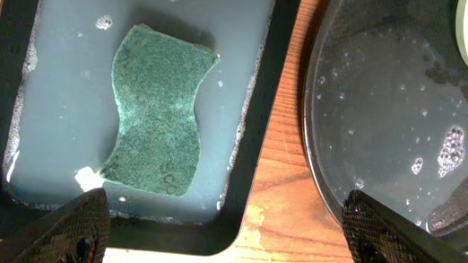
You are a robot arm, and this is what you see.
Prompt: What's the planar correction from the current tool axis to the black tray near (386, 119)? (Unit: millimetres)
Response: right by 162 mm / down by 72 mm

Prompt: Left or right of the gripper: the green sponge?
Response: left

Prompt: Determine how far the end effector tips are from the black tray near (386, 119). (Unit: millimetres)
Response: 256 mm

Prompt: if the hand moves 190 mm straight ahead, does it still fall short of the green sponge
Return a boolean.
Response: false

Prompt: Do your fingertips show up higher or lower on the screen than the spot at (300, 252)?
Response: higher

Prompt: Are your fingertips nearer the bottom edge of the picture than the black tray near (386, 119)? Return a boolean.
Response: true

